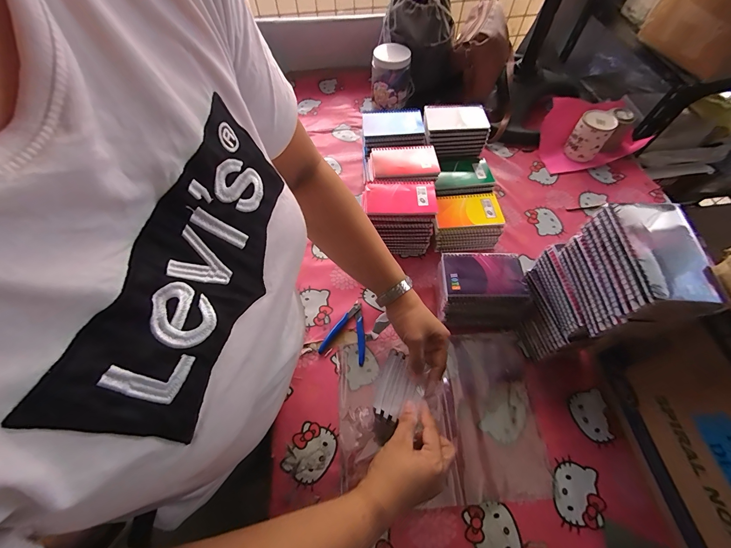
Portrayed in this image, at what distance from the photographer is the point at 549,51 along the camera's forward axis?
3.342 feet

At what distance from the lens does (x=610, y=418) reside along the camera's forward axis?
516 mm

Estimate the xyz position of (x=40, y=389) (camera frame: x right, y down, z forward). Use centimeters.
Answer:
(-13.1, 4.7, 12.7)

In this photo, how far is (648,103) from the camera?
1006 mm

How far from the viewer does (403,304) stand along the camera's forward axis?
0.420 m

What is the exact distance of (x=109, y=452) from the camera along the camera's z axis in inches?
5.87

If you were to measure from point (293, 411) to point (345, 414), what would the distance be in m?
0.087

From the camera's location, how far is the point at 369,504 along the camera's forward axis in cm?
30.4

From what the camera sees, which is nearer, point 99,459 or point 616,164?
point 99,459

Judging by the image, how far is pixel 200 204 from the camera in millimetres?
197

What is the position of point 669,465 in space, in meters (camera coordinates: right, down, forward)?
(0.411, 0.259, 0.426)

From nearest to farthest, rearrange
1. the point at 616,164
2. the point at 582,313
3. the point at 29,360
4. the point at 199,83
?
the point at 29,360 < the point at 199,83 < the point at 582,313 < the point at 616,164

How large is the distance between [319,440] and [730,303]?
1.777 ft

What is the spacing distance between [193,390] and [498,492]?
0.488 m

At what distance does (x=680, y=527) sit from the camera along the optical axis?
425 mm

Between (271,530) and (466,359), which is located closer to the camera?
(271,530)

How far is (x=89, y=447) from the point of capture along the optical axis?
142 millimetres

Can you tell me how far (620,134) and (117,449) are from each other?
3.831 ft

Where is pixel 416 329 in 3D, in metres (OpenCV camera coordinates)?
(0.067, 0.072, 0.412)

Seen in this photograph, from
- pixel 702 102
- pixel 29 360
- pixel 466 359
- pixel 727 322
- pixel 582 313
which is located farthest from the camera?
pixel 702 102

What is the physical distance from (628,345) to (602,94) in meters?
1.038

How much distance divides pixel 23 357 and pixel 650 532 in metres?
0.687

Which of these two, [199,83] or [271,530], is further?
[271,530]
